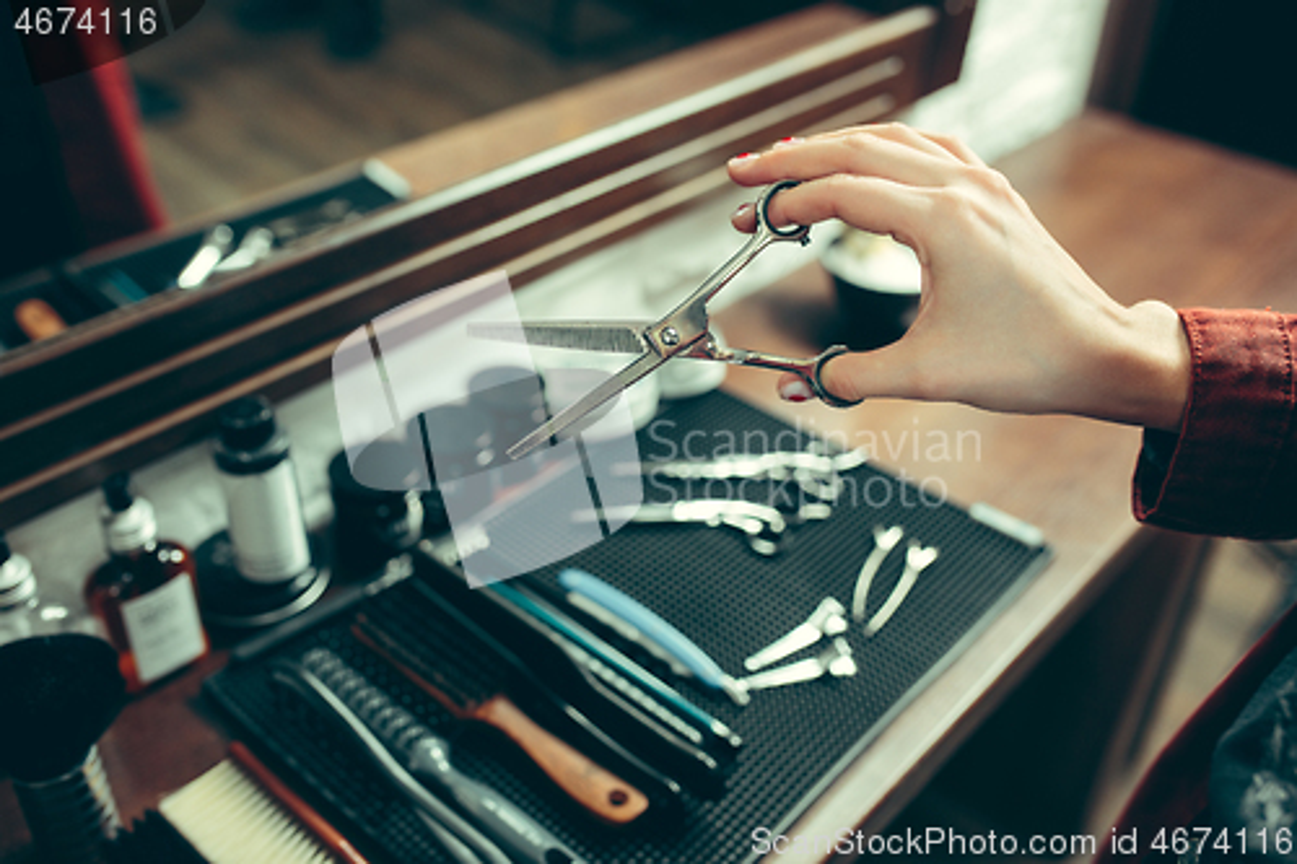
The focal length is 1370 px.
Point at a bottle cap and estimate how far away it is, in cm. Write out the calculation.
Pixel: (125, 517)
Edge pixels: (112, 476), (136, 548)
Size in the image = sqrt((136 - 112)**2 + (548 - 476)**2) = 76 px
True size ~ 3.7 cm
Depth = focal length * true size / size in the image = 1370 * 3.7 / 76 = 66.7 cm
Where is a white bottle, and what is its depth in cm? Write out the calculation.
Pixel: (260, 494)
Edge pixels: (242, 400), (278, 582)
Size in the image = sqrt((278 - 242)**2 + (582 - 400)**2) = 186 px
True size ~ 9.8 cm
Depth = focal length * true size / size in the image = 1370 * 9.8 / 186 = 72.2 cm
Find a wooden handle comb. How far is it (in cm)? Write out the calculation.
Pixel: (525, 735)
Edge pixels: (354, 626), (642, 813)
Size in the image = sqrt((642 - 354)**2 + (813 - 626)**2) = 343 px
True size ~ 16.5 cm
Depth = focal length * true size / size in the image = 1370 * 16.5 / 343 = 65.9 cm
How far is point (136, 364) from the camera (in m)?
0.74
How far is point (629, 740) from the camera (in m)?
0.67
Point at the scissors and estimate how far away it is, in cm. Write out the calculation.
Pixel: (667, 336)
Edge pixels: (475, 336), (808, 242)
Size in the image = sqrt((808 - 475)**2 + (336 - 242)**2) = 346 px
True size ~ 16.0 cm
Depth = focal length * true size / size in the image = 1370 * 16.0 / 346 = 63.4 cm
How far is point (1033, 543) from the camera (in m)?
0.83
